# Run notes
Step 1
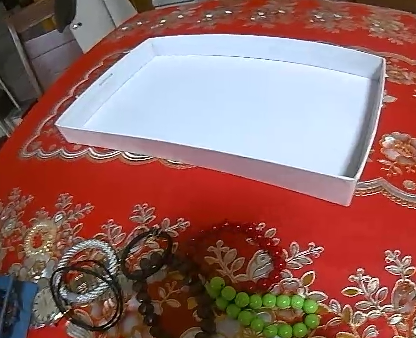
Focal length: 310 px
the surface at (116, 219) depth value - 264 millimeters
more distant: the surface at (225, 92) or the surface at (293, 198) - The surface at (225, 92)
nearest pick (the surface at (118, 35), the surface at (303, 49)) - The surface at (303, 49)
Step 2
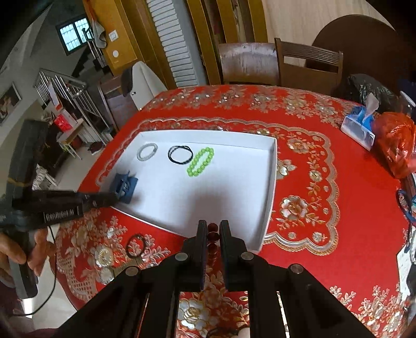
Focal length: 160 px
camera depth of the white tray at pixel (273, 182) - 231 millimeters
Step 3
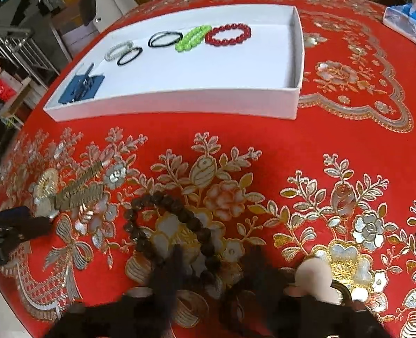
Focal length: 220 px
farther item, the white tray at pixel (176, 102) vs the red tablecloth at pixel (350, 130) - The white tray
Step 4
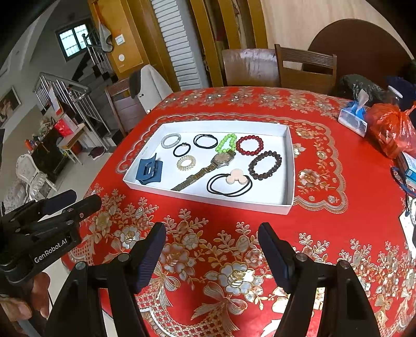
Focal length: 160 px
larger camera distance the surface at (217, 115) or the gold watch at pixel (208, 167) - The surface at (217, 115)
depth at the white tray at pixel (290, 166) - 268 millimeters
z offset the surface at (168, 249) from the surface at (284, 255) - 165 millimeters
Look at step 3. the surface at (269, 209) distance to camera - 135 millimeters
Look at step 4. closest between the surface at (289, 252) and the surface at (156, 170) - The surface at (289, 252)
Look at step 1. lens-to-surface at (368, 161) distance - 247 millimeters
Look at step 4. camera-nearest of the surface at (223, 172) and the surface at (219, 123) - The surface at (223, 172)
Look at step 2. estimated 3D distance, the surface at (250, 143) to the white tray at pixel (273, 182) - 110 millimeters
